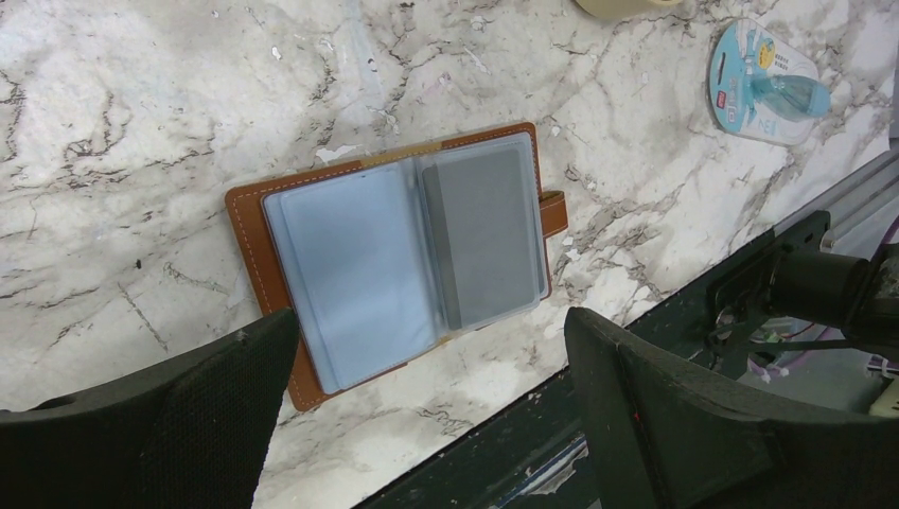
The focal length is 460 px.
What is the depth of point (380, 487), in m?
0.249
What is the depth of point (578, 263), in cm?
29.4
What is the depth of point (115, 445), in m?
0.068
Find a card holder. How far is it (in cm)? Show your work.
Position in the image: (391, 243)
Edges: (379, 156), (442, 340)
Span in the image = √((442 − 379)² + (340 − 156)²) = 194 px
Actual span ≈ 9.7 cm
Distance from the camera = focal length × actual span / span in the image = 460 × 9.7 / 194 = 23.0 cm
